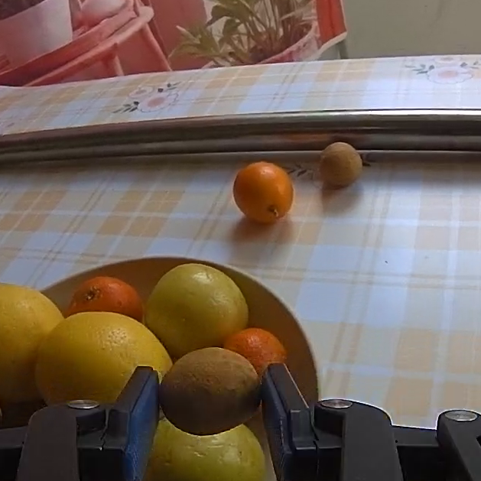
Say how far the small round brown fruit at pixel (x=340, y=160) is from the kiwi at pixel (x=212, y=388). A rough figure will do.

9 inches.

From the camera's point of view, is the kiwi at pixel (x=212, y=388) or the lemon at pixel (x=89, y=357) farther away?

The lemon.

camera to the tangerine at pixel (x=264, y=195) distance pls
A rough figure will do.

13 inches.

